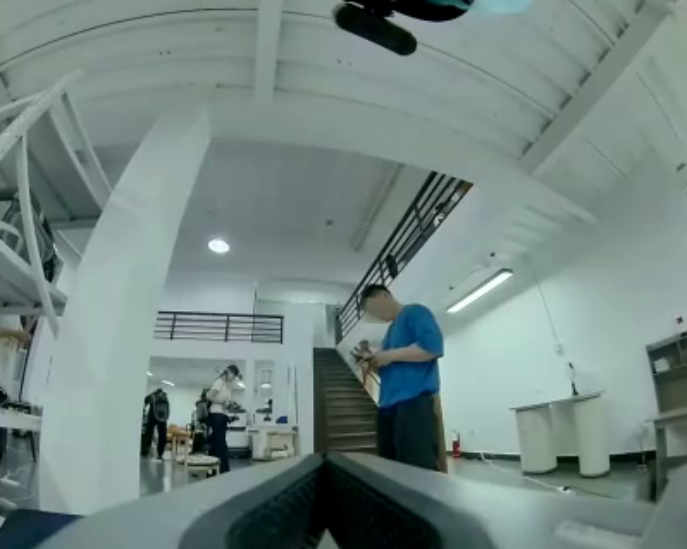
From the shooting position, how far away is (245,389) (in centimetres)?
469.2

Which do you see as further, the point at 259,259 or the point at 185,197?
the point at 259,259

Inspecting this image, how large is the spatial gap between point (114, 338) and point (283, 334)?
533.9cm

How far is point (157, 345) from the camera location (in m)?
4.862

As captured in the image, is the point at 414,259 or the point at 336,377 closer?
the point at 414,259

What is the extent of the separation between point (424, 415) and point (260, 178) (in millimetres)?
5147

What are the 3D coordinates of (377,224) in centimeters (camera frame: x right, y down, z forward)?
(85.3, -124.5, 656.6)

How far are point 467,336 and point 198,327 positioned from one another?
5593 millimetres

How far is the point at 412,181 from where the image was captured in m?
5.525

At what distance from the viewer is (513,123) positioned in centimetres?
171.6

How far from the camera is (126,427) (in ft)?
1.718

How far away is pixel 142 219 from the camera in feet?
2.491

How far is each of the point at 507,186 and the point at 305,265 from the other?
18.201ft

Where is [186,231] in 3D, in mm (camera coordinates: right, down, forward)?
(-3834, -1207, 5876)

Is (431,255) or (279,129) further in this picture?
(431,255)

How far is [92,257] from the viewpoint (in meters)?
0.630

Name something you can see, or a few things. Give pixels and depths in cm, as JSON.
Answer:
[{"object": "blue shirt", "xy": [408, 384], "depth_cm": 124.8}]

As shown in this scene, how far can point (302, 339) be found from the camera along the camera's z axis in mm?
2876
